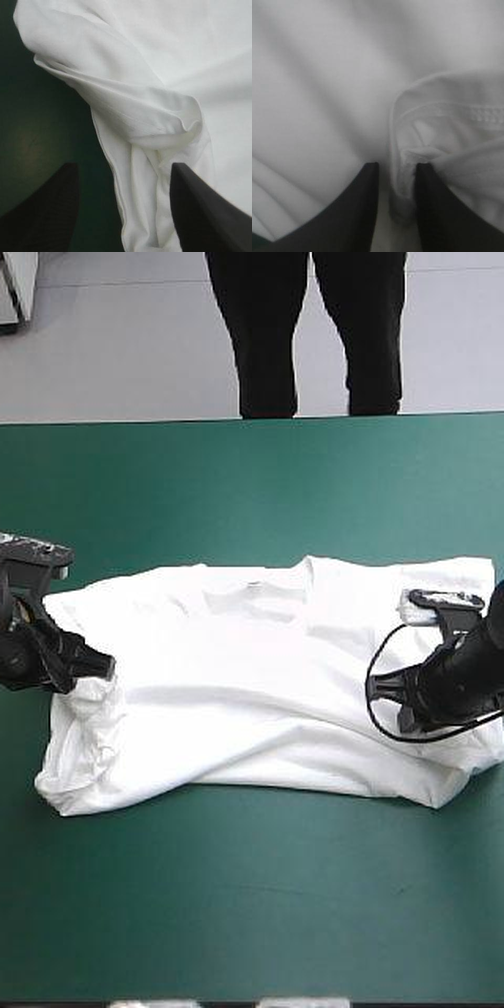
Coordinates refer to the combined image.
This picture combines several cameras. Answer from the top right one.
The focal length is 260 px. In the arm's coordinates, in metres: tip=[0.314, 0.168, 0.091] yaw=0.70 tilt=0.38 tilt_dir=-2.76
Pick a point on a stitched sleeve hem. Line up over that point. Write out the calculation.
Stitched sleeve hem: pixel (500, 113)
Spot straight below the gripper: (400, 176)
Error right in the picture ≈ 0.041 m
Error up in the picture ≈ 0.035 m
Picture right, in the arm's axes = (cos(yaw), sin(yaw)) = (cos(0.70), sin(0.70)) = (0.765, 0.644)
Picture up, in the arm's axes = (-sin(yaw), cos(yaw)) = (-0.644, 0.765)
Move = error right × picture right + error up × picture up = 0.041 × (0.765, 0.644) + 0.035 × (-0.644, 0.765) = (0.009, 0.053) m
Goal = tip + move = (0.314, 0.168) + (0.009, 0.053) = (0.323, 0.221) m
Length of the move = √(0.009² + 0.053²) = 0.054 m
Lined up before the move (within 0.02 m)? 0.054 ≥ 0.02, so no
